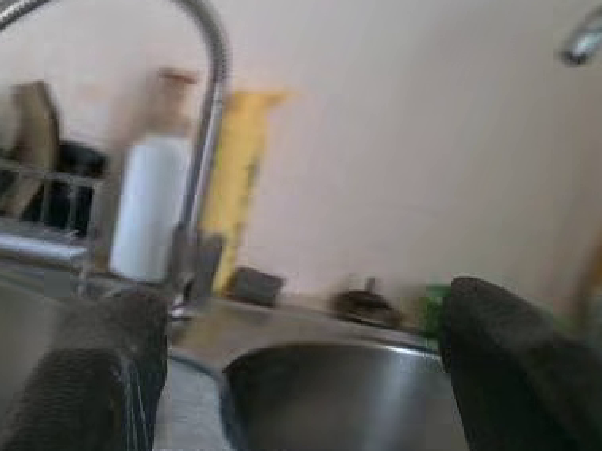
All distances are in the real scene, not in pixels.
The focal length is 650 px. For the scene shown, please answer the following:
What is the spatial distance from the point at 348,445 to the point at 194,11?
39.6 cm

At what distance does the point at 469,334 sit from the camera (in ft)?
0.296

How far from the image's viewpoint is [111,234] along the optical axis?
0.568 metres

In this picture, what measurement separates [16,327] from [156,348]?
1.532 ft

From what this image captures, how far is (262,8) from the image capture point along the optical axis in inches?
23.45

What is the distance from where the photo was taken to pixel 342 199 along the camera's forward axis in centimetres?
65.6

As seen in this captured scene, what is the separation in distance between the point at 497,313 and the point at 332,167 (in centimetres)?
56.2

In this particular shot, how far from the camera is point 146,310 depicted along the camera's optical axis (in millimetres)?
88

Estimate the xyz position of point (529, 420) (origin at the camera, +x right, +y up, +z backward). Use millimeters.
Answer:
(25, -22, -72)

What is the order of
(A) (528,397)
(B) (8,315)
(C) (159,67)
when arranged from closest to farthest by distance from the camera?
(A) (528,397)
(B) (8,315)
(C) (159,67)

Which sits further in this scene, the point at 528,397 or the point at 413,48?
the point at 413,48

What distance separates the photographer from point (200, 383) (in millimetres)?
420

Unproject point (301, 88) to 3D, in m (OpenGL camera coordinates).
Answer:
(-0.001, 0.130, -0.620)

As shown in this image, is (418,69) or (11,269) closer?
(11,269)

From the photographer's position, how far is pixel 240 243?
64.1 centimetres

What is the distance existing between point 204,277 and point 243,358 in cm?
7.2

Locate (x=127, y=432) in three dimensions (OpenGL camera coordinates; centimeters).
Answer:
(-1.9, -2.2, -6.7)

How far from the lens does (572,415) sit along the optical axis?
6.7 centimetres

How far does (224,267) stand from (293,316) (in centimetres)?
8.0

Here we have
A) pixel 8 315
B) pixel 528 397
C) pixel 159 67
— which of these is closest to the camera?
pixel 528 397

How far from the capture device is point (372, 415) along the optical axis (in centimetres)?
59.2

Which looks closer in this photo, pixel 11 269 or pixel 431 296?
pixel 11 269

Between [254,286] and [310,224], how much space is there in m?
0.088
